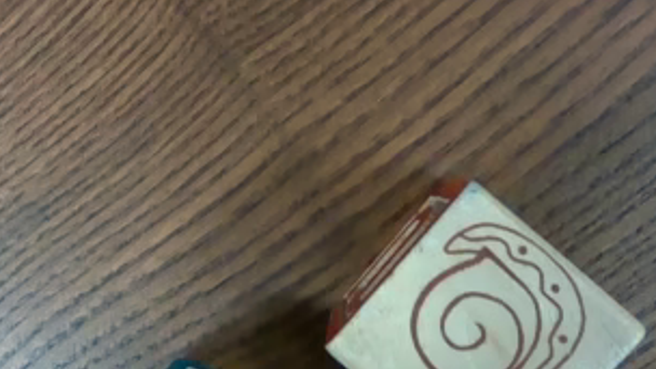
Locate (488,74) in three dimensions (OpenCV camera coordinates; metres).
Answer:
(0.026, -0.018, 0.121)

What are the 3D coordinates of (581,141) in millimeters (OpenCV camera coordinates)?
(42, -7, 120)

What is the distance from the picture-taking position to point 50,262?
124mm

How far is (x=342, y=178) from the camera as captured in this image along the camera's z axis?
12.2 centimetres

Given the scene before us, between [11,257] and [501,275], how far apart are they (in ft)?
0.285

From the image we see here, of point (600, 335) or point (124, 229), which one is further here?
point (124, 229)

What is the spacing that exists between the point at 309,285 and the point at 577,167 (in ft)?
0.161

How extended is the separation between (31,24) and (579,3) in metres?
0.093

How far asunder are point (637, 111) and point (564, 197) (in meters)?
0.018

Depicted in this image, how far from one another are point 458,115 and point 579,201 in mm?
25

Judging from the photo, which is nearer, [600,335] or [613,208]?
[600,335]

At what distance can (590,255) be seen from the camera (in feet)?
0.395

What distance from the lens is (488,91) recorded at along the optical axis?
0.121 metres

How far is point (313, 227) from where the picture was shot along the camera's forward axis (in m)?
0.122

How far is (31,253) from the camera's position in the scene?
12.4cm

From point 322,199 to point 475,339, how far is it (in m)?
0.041

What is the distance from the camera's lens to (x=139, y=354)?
0.124 m

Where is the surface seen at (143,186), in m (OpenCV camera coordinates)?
(-0.033, 0.000, 0.123)

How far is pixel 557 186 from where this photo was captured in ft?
0.395

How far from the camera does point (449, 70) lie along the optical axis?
12.1 centimetres

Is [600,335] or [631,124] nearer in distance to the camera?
[600,335]
